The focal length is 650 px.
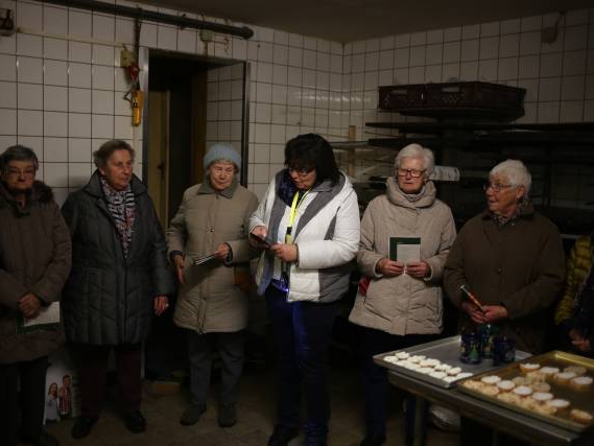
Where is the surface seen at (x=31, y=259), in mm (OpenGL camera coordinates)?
(-1149, -158, -2839)

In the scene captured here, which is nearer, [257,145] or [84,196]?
[84,196]

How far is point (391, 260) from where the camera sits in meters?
2.84

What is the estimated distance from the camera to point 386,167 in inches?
184

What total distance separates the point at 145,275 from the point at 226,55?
1.76 m

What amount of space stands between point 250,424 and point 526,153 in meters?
2.18

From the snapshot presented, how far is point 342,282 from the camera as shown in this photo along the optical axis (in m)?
2.83

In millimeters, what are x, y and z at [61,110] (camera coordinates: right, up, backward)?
(-1292, 618, -3587)

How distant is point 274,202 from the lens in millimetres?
2885

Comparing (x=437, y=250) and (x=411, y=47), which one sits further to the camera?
(x=411, y=47)

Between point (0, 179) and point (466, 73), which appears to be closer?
point (0, 179)

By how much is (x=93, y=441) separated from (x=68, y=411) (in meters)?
0.32

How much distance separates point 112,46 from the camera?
3.72 meters

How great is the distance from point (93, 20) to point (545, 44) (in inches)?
101

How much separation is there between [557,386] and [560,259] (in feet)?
2.46

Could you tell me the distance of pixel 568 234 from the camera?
3.25 m

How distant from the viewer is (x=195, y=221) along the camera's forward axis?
324 cm

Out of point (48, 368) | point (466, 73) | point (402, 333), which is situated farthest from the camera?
point (466, 73)

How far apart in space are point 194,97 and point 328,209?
7.66 ft

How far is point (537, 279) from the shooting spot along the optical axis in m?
2.62

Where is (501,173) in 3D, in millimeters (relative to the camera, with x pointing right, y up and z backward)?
(833, 200, -2660)

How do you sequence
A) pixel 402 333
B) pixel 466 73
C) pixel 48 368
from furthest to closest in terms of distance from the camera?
pixel 466 73, pixel 48 368, pixel 402 333

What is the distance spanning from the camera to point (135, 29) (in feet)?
12.5
